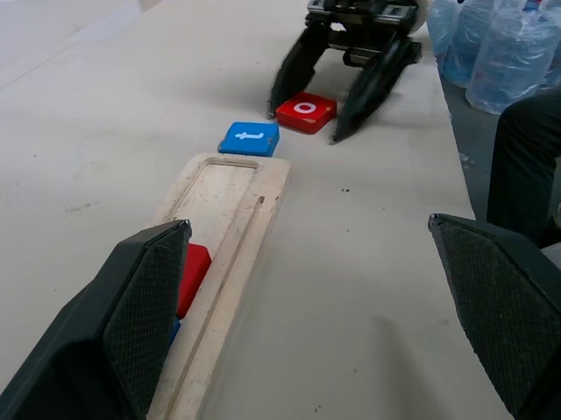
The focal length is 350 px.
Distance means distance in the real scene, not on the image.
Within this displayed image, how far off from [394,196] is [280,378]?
0.106 m

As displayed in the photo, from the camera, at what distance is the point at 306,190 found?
0.611ft

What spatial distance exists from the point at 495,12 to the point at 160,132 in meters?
1.596

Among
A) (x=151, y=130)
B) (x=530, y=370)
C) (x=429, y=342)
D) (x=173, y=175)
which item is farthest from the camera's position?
(x=151, y=130)

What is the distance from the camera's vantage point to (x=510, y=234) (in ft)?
0.246

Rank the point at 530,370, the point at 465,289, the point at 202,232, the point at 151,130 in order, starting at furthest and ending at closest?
the point at 151,130
the point at 202,232
the point at 465,289
the point at 530,370

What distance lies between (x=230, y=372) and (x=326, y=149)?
140mm

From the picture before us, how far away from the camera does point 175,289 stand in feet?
0.297

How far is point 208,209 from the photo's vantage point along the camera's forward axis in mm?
180

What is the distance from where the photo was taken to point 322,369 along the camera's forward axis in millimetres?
119

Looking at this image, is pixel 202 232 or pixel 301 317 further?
pixel 202 232

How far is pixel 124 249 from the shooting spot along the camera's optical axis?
7.5 cm

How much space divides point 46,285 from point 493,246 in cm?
17.4

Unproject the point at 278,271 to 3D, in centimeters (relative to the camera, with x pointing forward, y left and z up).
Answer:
(14.9, 0.1, -2.6)

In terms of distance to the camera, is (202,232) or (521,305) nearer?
(521,305)

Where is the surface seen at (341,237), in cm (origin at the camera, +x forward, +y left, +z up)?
(16.0, -2.8, -1.2)

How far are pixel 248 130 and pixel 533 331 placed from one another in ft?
0.601

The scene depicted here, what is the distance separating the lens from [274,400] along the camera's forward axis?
0.112 metres

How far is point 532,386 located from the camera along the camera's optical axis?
0.061 m

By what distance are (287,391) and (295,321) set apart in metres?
0.025

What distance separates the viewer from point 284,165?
194 millimetres

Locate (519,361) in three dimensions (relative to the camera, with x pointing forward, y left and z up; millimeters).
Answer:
(65, -45, -29)

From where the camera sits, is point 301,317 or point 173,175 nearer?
point 301,317
